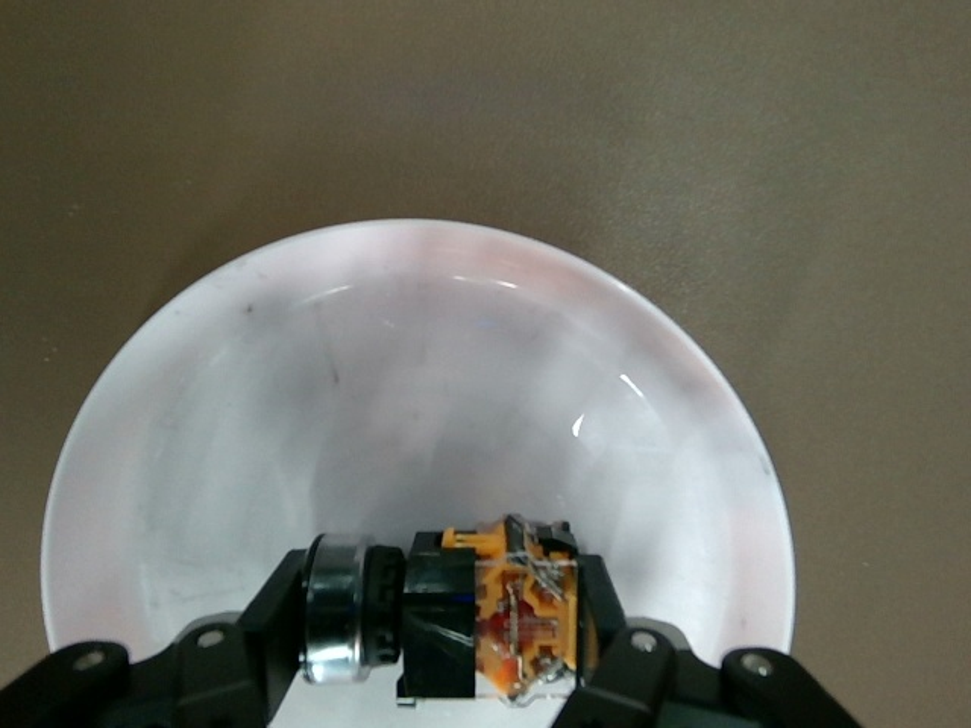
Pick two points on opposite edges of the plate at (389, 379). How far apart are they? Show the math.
Physical span: about 16.9 cm
Edges: (68, 437), (761, 442)
Span in pixels = sqrt((761 - 68)^2 + (442 - 437)^2) = 693 px
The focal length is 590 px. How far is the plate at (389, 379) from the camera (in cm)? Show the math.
Distance from the camera = focal length * physical span / span in pixels = 590 * 16.9 / 693 = 14.4 cm
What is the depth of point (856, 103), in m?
0.147
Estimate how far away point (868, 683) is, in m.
0.167
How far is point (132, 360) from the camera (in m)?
0.143
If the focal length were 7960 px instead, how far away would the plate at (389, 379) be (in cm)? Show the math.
Distance from the camera = focal length * physical span / span in pixels = 7960 * 16.9 / 693 = 194.1 cm
